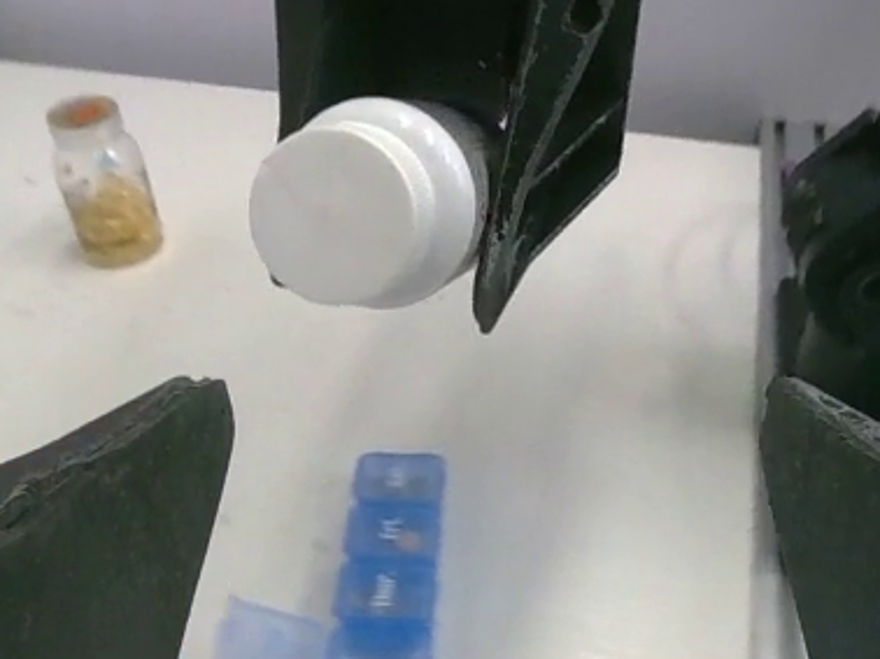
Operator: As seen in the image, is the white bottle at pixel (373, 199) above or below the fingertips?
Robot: The white bottle at pixel (373, 199) appears above the fingertips in the image.
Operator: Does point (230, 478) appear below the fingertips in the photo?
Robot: Yes.
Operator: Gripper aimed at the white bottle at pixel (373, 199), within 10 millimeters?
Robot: no
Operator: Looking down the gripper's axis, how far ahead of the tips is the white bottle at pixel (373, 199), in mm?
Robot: The white bottle at pixel (373, 199): 55 millimeters.
